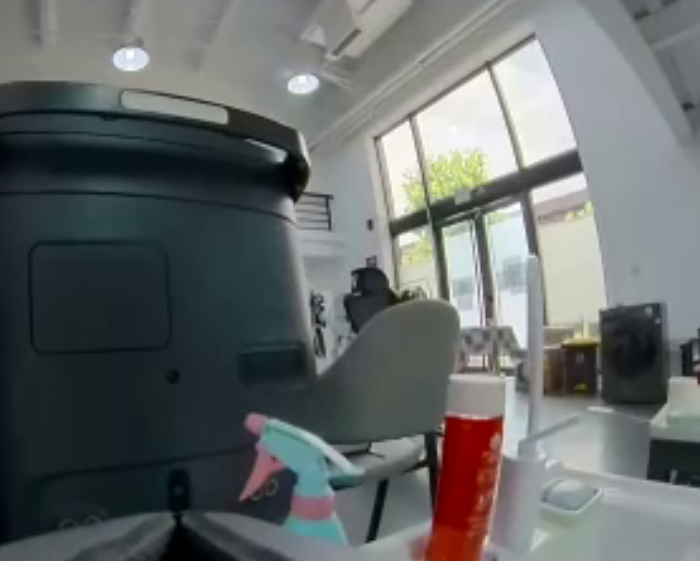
what's the gap in depth from the spot at pixel (x=466, y=534) to the spot at pixel (x=246, y=438)
No need to be exact. Spell it out.
Answer: Three inches
distance the spot at pixel (x=155, y=64) and the spot at pixel (x=246, y=438)
No need to be exact. Spell it out.
Answer: Two hundred fifty-seven inches
How far away from the viewer does the spot at pixel (x=463, y=198) sit? No need to be exact. Spell it out.
Answer: Two hundred thirty-one inches
Distance from camera to the spot at pixel (x=271, y=357): does it exceed 40 inches?
Answer: No
How big is the depth gap between the spot at pixel (x=248, y=1) and the spot at pixel (x=395, y=451)? No need to be exact. Spell it out.
Answer: One hundred forty-seven inches
Looking at this photo, what's the depth of the spot at pixel (x=155, y=64)? No need to be exact. Spell it out.
Answer: Two hundred two inches
What distance separates the spot at pixel (x=395, y=451) from the spot at pixel (x=463, y=198)? No need to be exact. Spell it out.
Answer: Two hundred eleven inches
Not the pixel distance, the real one: how far is the spot at pixel (x=248, y=1) from the spot at pixel (x=466, y=534)? No need to be exact. Spell it out.
Answer: Two hundred forty inches
